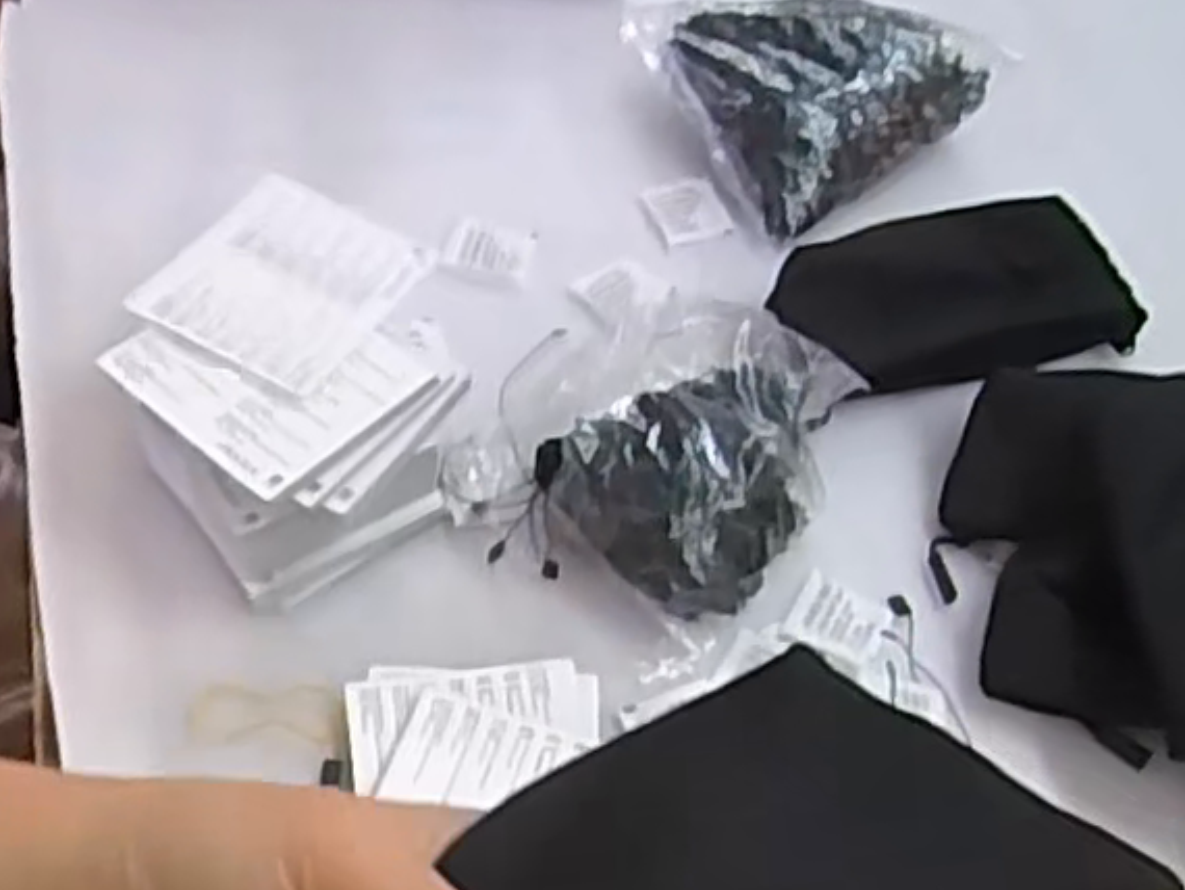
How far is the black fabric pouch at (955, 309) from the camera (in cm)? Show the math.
Edges: (784, 326), (1114, 261)
True size ≈ 16.5 cm
Size in the image = √((1114 − 784)² + (326 − 261)²) = 336 px
Focal length ≈ 1390 px
Depth = focal length × true size ÷ size in the image = 1390 × 16.5 ÷ 336 = 68.3 cm
